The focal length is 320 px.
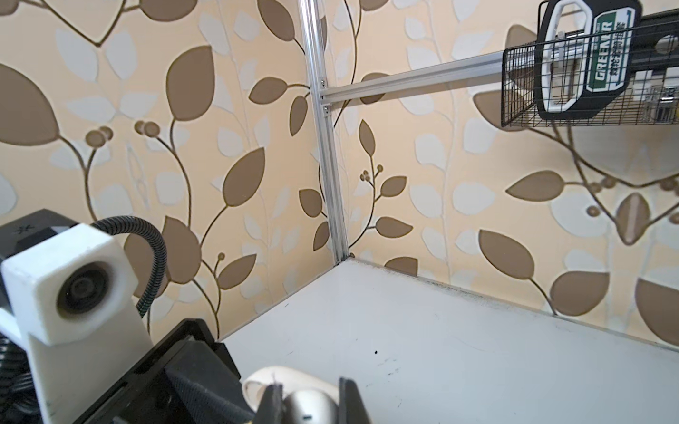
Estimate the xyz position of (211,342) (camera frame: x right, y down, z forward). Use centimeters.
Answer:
(-7.6, 7.3, 18.2)

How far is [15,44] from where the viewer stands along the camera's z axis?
1.363ft

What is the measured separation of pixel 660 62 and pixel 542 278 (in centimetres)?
38.0

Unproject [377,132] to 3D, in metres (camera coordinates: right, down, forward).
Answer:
(0.086, -0.174, 0.775)

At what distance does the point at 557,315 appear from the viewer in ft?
2.051

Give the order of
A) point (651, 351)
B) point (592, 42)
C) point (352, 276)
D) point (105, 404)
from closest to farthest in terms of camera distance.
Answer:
point (105, 404), point (592, 42), point (651, 351), point (352, 276)

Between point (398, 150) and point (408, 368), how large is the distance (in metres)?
0.431

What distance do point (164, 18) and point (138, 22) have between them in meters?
0.048

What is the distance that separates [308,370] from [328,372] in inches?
1.35

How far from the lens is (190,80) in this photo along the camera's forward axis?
0.605 m

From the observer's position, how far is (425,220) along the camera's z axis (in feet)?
2.477

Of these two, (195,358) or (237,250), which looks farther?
(237,250)

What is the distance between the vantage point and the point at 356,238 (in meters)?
0.919

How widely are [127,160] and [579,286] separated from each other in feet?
2.668

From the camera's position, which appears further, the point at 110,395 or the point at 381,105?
the point at 381,105

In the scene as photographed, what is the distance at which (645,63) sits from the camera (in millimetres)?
355

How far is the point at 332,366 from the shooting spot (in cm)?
53.6

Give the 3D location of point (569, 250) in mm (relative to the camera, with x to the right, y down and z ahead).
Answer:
(387, 62, 588)

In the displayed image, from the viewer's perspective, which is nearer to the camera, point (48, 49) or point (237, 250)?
point (48, 49)

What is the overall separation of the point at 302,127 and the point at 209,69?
26.6cm

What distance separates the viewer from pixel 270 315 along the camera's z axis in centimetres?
68.9

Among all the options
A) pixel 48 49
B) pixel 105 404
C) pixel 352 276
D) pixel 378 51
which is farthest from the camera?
pixel 352 276

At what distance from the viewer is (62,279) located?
0.099 metres
